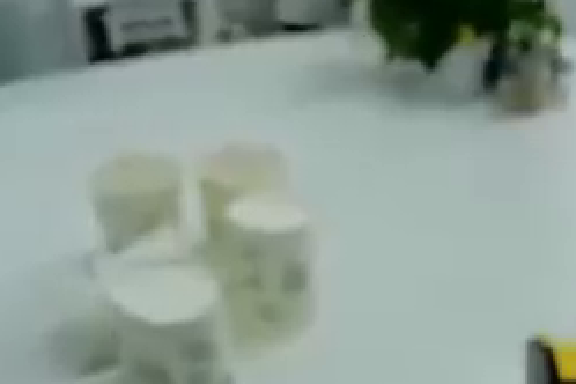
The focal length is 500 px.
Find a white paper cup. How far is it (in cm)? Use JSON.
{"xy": [133, 188], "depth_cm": 33.1}
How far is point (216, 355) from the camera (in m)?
0.222
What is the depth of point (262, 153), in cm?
37.9
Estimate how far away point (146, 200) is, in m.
0.323
